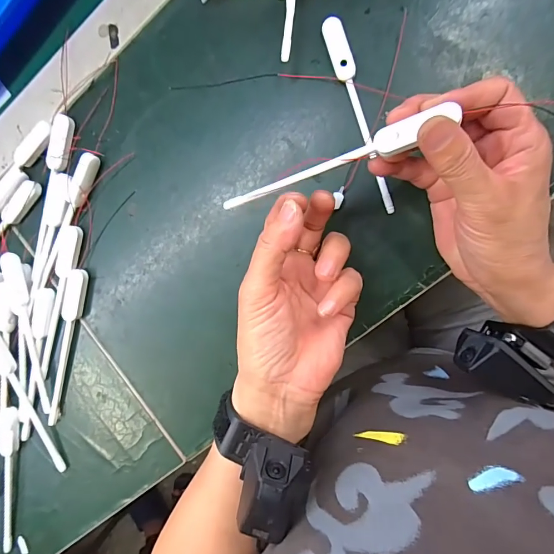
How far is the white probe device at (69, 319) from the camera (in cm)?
33.9
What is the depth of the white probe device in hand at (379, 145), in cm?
22.7
